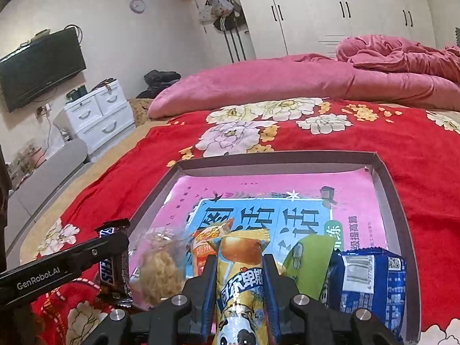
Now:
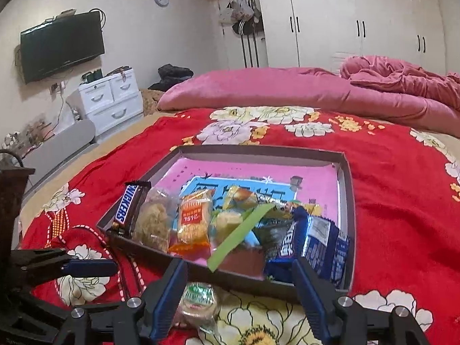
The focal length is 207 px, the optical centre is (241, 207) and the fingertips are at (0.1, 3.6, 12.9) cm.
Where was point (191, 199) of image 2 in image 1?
[206, 239]
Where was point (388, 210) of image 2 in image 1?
[435, 219]
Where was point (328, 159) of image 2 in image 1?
[358, 161]
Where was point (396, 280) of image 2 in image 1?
[453, 306]
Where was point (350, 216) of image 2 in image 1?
[404, 237]
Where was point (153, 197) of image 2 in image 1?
[154, 242]
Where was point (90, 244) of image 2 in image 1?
[92, 301]
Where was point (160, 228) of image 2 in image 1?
[171, 287]
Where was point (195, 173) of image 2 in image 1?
[202, 194]
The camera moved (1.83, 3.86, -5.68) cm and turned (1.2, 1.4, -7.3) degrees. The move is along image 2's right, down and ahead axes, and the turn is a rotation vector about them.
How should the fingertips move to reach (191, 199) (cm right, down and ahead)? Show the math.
Same point in image 1: (206, 239)
Lens distortion: small
Without the rotation = (206, 239) rotated by (-1.2, -1.4, 7.3) degrees = (197, 239)
Parallax in y = 239 - 199 = 40 px
Pixels from centre = 239 - 207 = 32 px
Depth = (focal length * move down - pixels from centre * move ahead) / parallax = (207 * 3.86 - 32 * (-5.68)) / 40 = (799.02 - (-181.76)) / 40 = 980.78 / 40 = 24.5 cm
Right of the camera = (x - centre x) * depth / focal length = (191 - 241) * 24.5 / 207 = -5.9 cm
Down from the camera = (y - centre y) * depth / focal length = (199 - 207) * 24.5 / 207 = -0.9 cm
From the fingertips = (right, down, depth) - fingertips = (-5.9, -0.9, 24.5) - (0.1, 3.6, 12.9) = (-6.0, -4.5, 11.6) cm
Is that point where the fingertips would close? no
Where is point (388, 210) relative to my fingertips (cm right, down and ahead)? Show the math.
Same point in image 1: (435, 219)
Lens distortion: too large to triangulate
Depth by eye: about 20.6 cm
Right of the camera: about 17.9 cm
Down from the camera: about 0.3 cm
From the fingertips = (right, down, depth) - fingertips = (17.9, 0.3, 20.6) - (0.1, 3.6, 12.9) = (17.8, -3.3, 7.7) cm
Is that point where the fingertips would close? no
